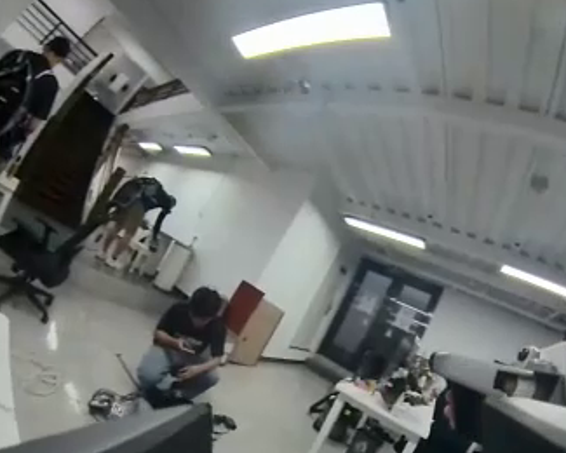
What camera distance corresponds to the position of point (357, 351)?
14.444 ft

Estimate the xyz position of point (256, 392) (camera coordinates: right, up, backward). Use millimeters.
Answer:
(-354, -1770, -2527)

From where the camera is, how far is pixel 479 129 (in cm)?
151.1

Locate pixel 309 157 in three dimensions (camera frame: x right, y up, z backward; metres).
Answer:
(0.340, 0.956, -3.673)

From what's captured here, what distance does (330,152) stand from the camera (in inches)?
129.26

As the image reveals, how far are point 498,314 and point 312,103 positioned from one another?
4.319m

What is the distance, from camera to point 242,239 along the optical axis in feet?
12.483

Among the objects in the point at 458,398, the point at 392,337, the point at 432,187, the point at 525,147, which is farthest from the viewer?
the point at 392,337

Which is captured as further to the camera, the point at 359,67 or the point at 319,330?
the point at 319,330

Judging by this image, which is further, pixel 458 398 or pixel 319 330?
pixel 319 330

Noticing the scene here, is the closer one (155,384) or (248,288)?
(155,384)

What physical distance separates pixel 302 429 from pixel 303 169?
10.864ft

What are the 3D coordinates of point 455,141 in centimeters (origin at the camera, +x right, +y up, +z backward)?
(142.4, 79.4, -195.7)

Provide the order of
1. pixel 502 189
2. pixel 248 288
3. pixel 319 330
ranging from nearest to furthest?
pixel 502 189 < pixel 248 288 < pixel 319 330

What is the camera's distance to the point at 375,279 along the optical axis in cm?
489.6

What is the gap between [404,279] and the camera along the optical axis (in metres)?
4.580

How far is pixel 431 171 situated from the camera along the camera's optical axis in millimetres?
2453

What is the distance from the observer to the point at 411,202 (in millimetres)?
3157

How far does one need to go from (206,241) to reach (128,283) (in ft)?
4.338

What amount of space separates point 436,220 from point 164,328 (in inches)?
128.93

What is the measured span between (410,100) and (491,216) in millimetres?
1636

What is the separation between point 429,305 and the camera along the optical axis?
4.093 metres

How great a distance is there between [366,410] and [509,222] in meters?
2.489
